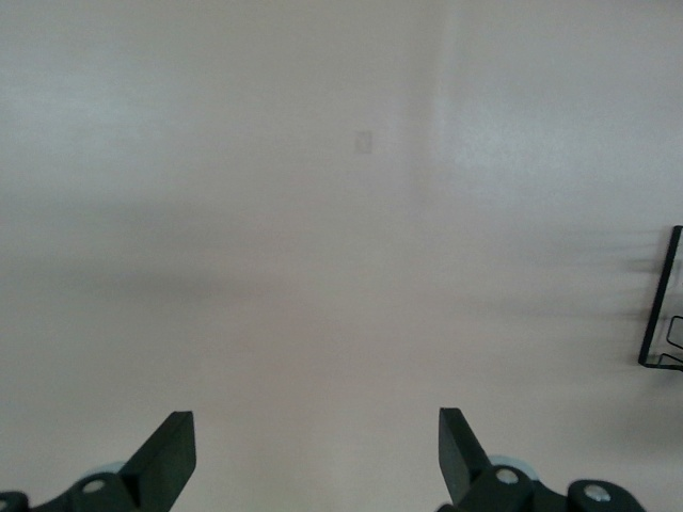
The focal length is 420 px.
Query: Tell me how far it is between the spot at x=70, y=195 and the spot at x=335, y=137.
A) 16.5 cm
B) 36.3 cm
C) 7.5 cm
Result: B
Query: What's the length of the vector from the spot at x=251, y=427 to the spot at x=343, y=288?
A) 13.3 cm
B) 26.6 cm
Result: B
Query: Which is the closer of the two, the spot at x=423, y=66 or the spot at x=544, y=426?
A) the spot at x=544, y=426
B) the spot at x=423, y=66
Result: B
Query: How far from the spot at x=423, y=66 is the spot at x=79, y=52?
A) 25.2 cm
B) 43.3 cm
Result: B
